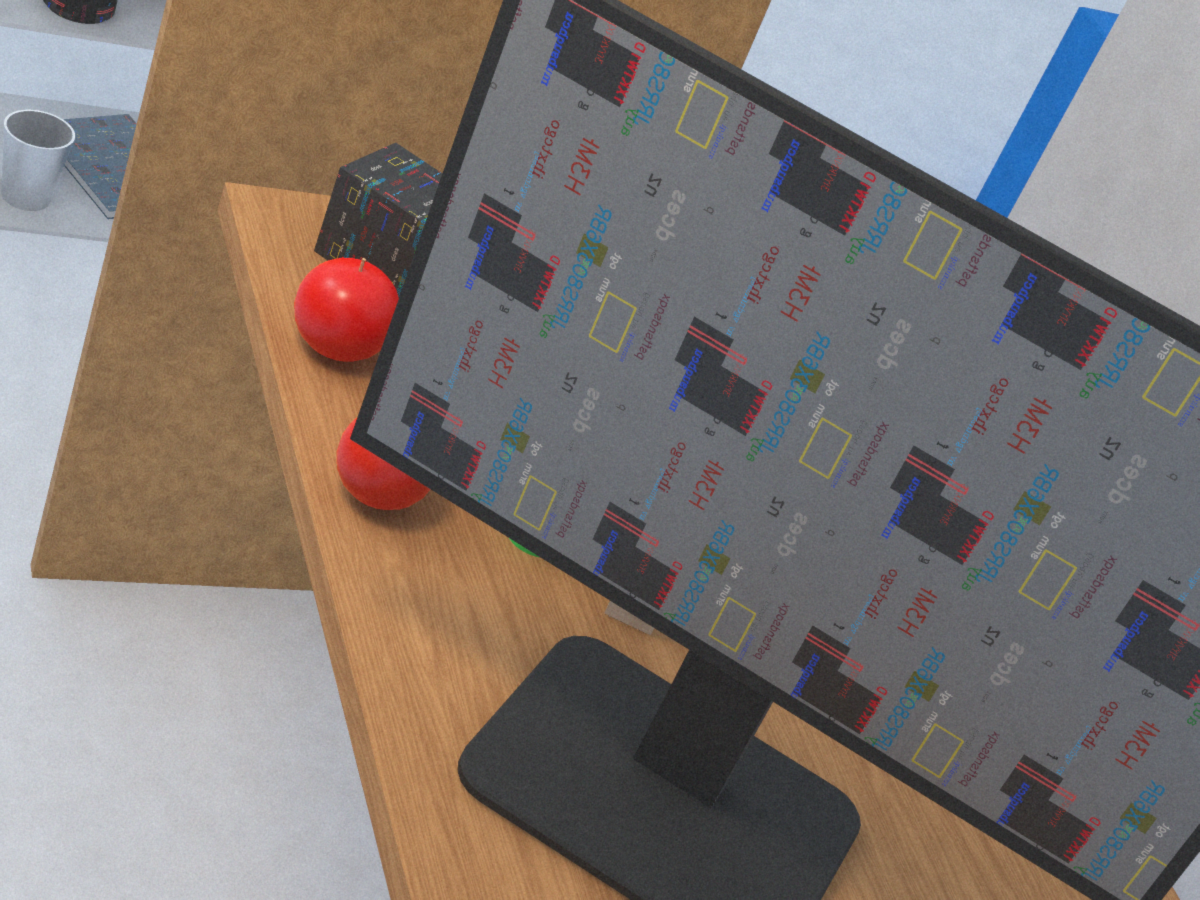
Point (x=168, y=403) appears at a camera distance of 204 cm.
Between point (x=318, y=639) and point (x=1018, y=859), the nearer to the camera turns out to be point (x=1018, y=859).
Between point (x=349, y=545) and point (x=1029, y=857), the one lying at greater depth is point (x=349, y=545).
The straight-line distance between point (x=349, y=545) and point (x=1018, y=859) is 47 cm.
